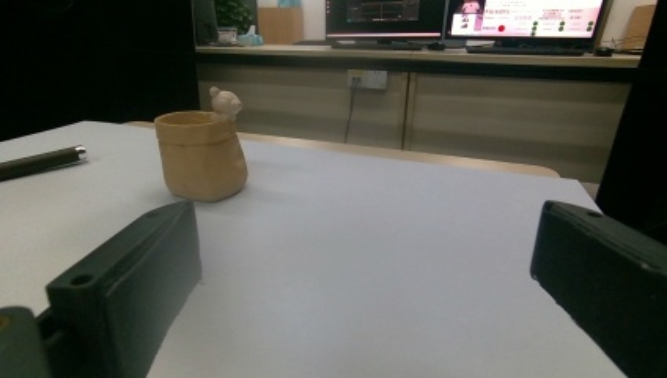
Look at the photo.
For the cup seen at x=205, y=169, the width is 3.0 inches.
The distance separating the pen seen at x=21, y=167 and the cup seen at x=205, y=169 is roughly 9.9 inches.
